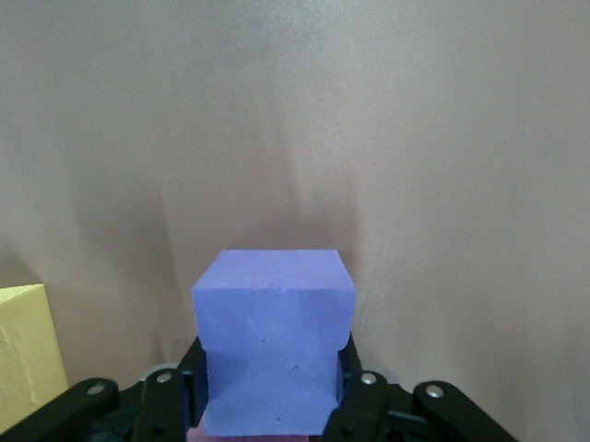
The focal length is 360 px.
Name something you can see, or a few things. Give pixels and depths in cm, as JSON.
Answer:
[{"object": "yellow block", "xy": [28, 354], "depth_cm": 17.5}, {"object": "purple block", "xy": [272, 336], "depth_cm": 13.0}]

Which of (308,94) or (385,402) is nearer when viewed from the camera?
(385,402)

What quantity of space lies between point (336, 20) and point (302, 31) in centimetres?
1.7

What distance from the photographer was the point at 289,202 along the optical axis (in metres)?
0.183

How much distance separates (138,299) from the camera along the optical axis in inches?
7.53

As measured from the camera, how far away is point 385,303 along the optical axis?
0.190 meters

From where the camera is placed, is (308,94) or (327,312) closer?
(327,312)

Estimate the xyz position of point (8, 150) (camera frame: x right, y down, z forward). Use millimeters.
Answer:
(-147, -38, 180)

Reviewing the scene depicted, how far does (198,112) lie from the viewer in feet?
0.580

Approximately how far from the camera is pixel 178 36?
0.562 ft

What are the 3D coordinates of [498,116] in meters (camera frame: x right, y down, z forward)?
(0.099, -0.054, 0.176)

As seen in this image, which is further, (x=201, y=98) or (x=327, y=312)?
(x=201, y=98)

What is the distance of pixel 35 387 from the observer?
0.177 meters

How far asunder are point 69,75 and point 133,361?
0.152 m

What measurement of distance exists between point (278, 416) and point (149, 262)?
0.338 ft

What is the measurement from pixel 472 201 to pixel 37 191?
0.224 m

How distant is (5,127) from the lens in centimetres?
17.8

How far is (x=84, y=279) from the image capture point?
19.0 cm
